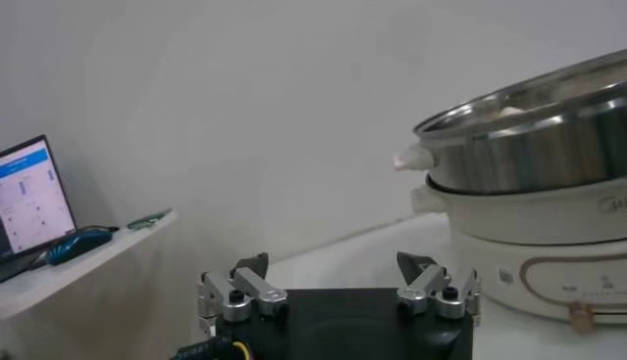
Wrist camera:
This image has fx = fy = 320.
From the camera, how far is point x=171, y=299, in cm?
87.7
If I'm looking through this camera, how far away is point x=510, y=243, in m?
0.324
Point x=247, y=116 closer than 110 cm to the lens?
Yes
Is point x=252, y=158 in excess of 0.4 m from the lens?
Yes
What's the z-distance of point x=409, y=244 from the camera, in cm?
61.6
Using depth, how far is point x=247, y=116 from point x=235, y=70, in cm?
10.3
